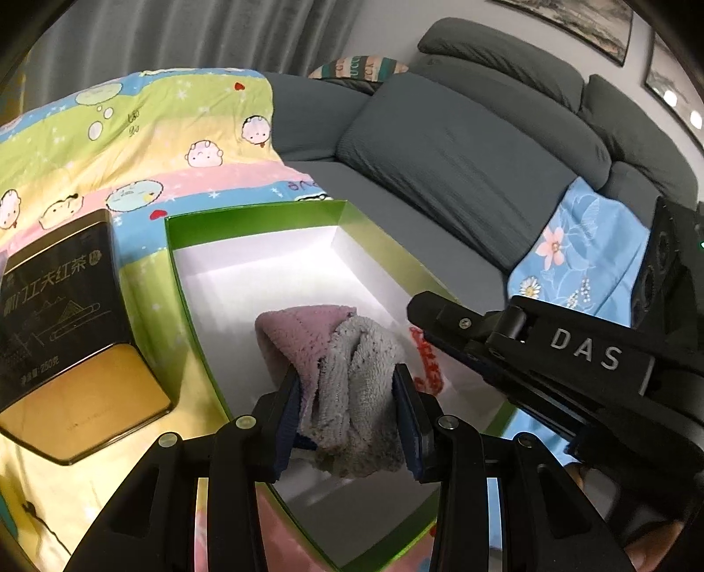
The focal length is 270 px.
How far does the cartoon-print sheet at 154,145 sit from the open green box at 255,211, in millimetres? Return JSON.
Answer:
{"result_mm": 342}
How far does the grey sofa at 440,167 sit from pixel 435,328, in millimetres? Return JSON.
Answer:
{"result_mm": 535}
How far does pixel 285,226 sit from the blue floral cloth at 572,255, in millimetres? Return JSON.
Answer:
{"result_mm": 569}
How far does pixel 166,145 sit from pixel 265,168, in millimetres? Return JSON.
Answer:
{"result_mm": 207}
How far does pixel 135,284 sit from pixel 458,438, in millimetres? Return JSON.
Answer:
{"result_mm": 283}
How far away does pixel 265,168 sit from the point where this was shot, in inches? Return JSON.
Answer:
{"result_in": 18.4}
